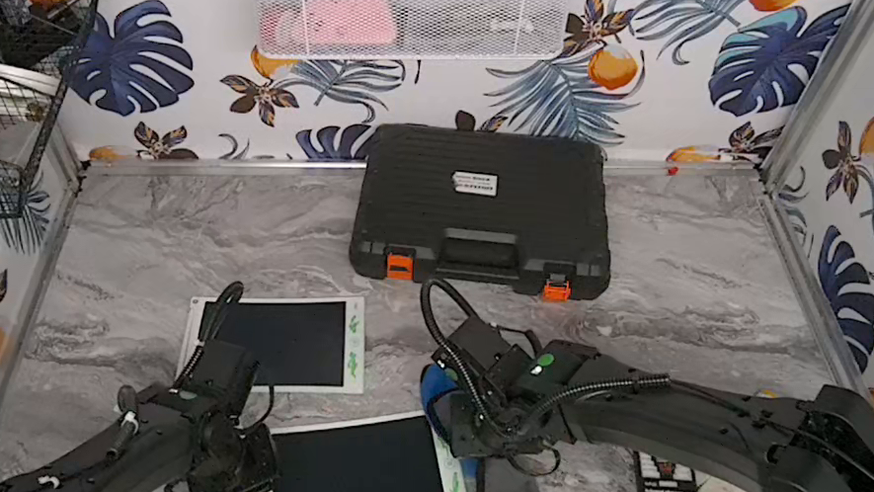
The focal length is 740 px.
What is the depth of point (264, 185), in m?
1.224
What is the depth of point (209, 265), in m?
1.117
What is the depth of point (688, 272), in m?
1.111
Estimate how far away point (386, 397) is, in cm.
97.7
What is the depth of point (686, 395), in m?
0.557
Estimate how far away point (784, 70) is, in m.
1.135
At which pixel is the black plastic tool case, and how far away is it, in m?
(459, 205), 1.109 m
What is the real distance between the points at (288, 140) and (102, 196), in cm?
31.8
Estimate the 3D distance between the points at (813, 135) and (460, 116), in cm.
55.5
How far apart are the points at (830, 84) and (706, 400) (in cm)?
77.5
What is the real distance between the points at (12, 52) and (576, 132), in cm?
85.4
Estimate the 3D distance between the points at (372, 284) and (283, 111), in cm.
33.1
